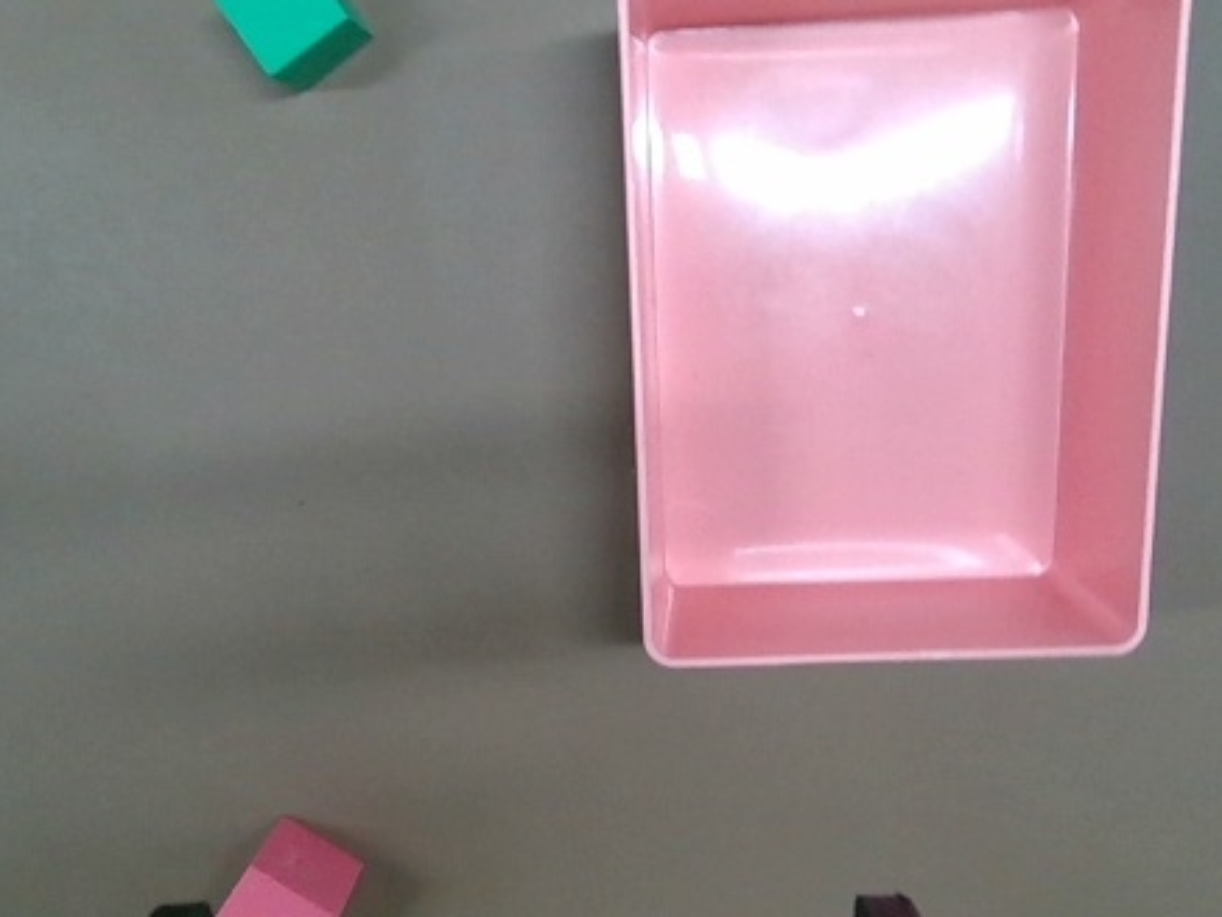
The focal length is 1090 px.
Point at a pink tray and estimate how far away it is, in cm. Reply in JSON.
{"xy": [901, 152], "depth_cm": 55.8}
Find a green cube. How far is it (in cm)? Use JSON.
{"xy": [300, 26], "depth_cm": 51.6}
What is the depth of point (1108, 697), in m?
0.624
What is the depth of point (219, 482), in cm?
62.2
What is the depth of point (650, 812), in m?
0.658
